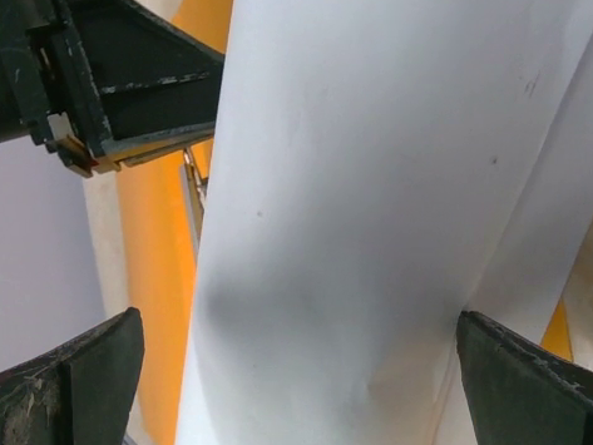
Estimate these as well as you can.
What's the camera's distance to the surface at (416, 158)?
0.137 meters.
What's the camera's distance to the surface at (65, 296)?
0.784 meters.
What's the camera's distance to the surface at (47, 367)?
0.100 meters.
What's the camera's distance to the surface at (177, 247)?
0.432 meters.
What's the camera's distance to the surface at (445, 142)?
0.135 meters.
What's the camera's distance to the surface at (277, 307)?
0.154 meters.
